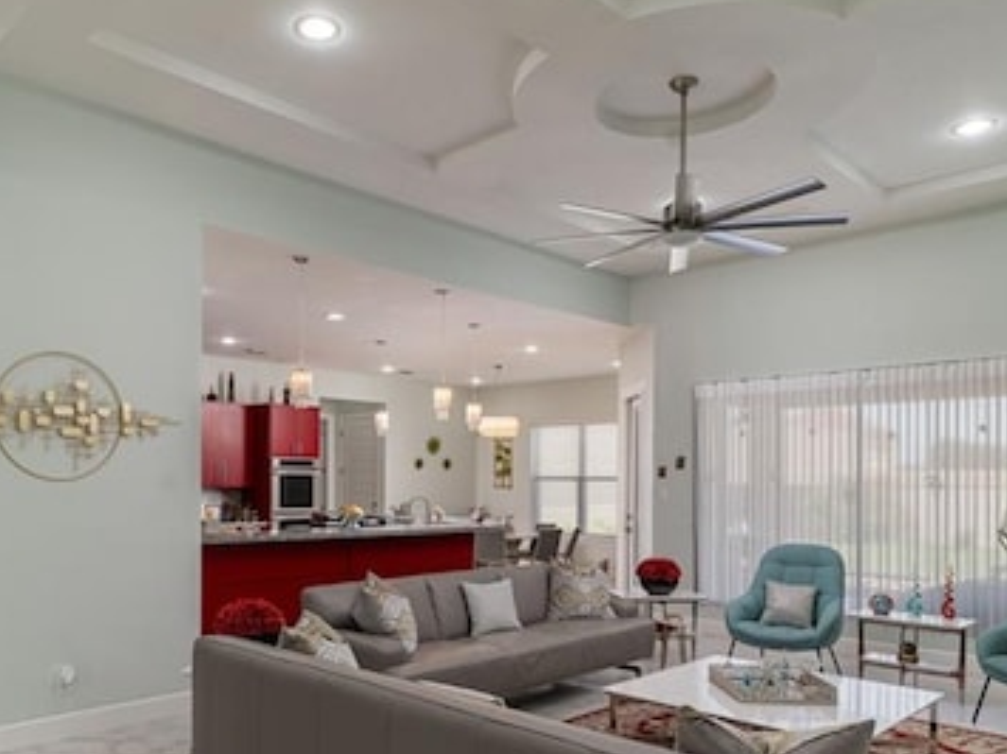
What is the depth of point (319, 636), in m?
3.369
